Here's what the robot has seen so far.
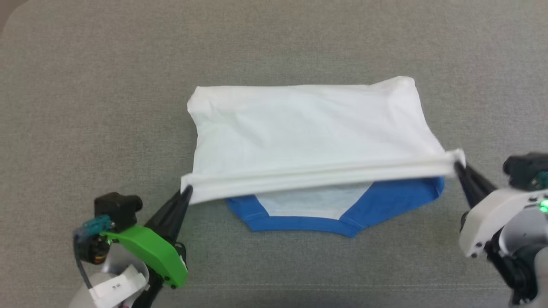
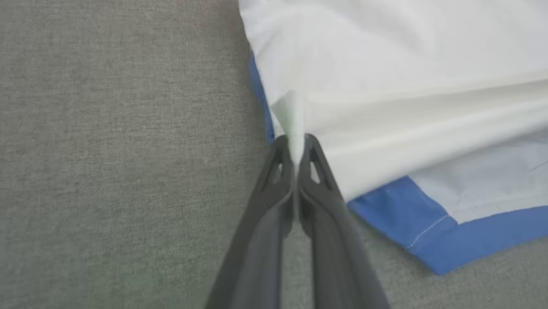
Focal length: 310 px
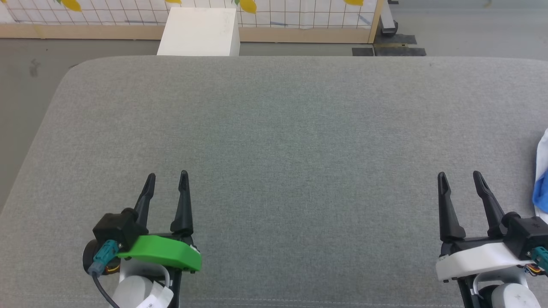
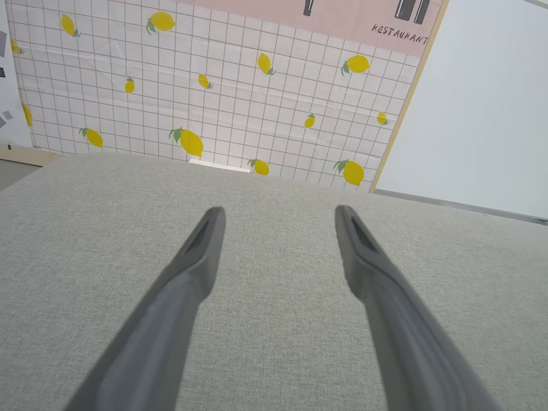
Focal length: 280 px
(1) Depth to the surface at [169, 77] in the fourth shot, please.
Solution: About 0.839 meters from the camera.
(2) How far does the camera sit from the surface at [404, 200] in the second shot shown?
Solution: Around 0.175 meters.
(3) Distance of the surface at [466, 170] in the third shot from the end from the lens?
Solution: That's 0.195 meters.
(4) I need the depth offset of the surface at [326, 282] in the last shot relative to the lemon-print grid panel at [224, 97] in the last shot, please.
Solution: About -0.586 meters.
